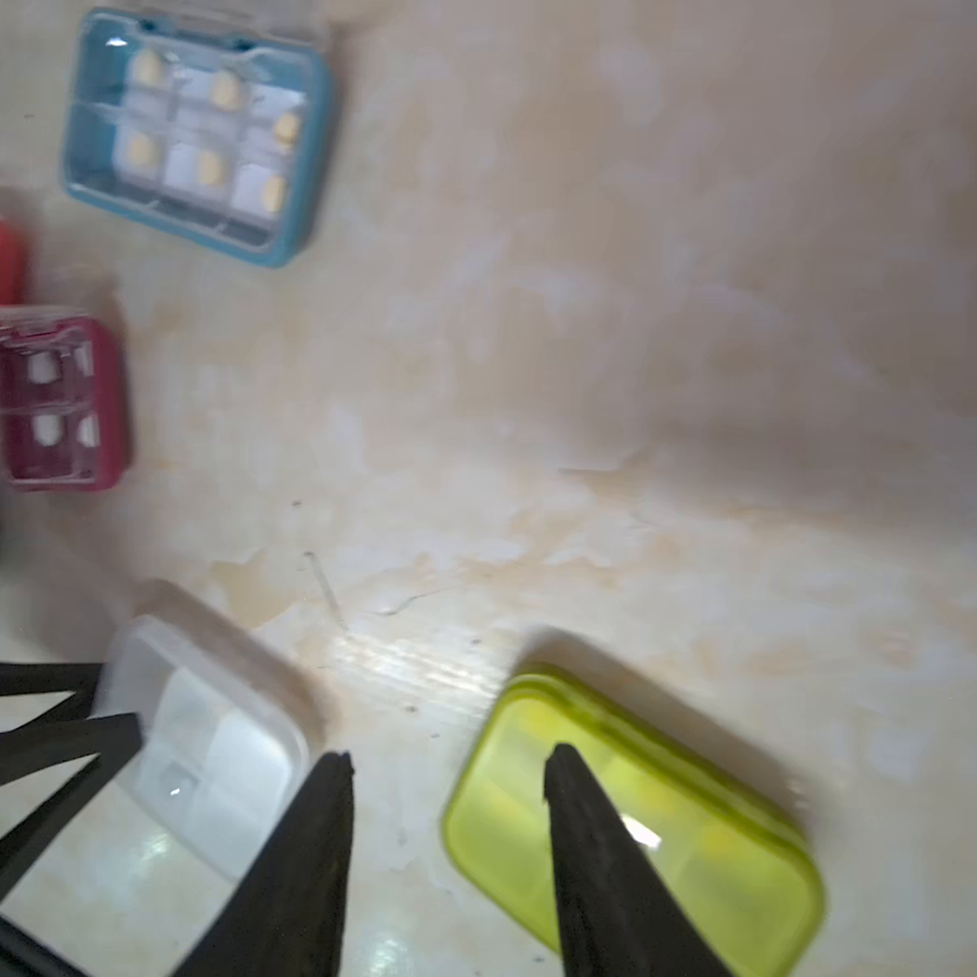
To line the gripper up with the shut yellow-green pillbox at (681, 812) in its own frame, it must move 6.2 cm down.
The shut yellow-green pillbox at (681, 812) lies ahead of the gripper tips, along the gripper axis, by 3.8 cm.
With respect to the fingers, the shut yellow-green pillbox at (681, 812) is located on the right.
